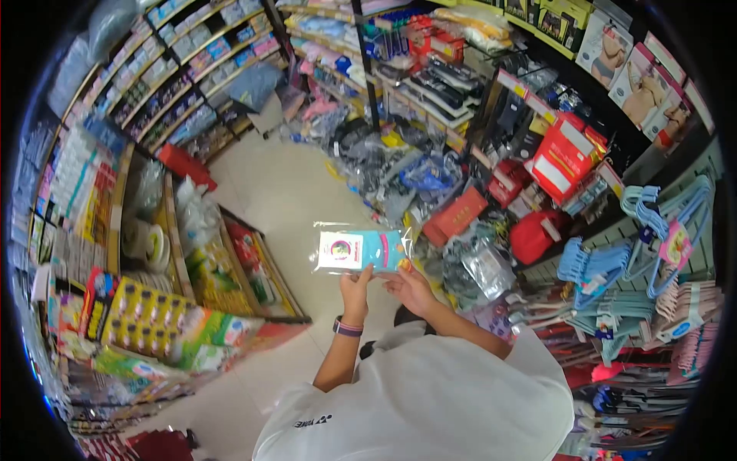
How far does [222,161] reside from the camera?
2.096 metres

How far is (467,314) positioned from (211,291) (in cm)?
131.2

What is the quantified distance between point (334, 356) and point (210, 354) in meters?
0.507

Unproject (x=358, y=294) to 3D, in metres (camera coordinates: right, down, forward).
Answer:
(-0.022, 0.121, 0.457)

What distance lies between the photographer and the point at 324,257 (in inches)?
19.24

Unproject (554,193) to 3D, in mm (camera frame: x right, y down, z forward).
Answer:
(572, -125, 558)

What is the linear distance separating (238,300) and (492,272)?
116.7 centimetres

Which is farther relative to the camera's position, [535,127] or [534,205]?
[534,205]

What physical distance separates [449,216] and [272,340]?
1152 mm

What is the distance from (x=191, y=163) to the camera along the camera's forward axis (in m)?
1.873

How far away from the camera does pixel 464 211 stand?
1.043 meters

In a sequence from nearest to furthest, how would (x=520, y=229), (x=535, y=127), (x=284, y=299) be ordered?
(x=535, y=127) → (x=520, y=229) → (x=284, y=299)

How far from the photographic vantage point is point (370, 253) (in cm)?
50.1

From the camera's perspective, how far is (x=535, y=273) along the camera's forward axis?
3.015ft

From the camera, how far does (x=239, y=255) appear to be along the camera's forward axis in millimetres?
1333

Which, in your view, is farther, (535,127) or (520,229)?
(520,229)

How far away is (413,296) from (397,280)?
57mm

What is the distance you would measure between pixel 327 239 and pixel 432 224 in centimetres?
78.3

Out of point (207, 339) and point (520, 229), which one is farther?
point (520, 229)

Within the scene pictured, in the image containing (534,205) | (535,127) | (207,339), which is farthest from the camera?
(534,205)

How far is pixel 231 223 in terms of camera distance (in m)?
1.328

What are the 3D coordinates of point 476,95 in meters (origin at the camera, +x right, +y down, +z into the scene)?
(0.430, -0.556, 0.759)

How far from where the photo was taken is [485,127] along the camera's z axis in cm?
80.2
